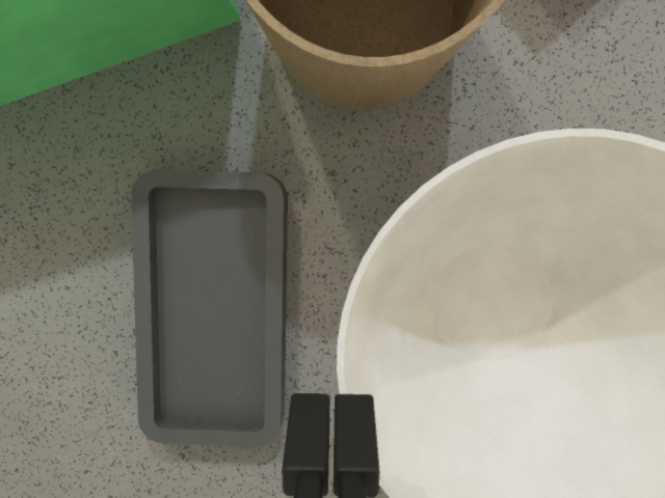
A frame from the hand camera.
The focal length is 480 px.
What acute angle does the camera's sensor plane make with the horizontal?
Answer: 8°
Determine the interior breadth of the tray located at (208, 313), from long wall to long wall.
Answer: 2 in
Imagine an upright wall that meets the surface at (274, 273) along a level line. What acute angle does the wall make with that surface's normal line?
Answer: 0°
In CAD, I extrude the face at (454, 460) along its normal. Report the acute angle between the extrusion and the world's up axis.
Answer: 63°
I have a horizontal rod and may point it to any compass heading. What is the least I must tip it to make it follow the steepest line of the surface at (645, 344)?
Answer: 59°
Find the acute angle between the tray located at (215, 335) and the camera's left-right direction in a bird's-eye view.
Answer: 88°
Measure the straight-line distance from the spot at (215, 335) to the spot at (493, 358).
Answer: 5 in
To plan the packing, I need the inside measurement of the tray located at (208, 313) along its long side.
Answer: 4 in
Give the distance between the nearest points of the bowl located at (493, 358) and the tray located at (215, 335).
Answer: 2 in
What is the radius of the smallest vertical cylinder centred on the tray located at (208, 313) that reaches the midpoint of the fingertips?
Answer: 2 in
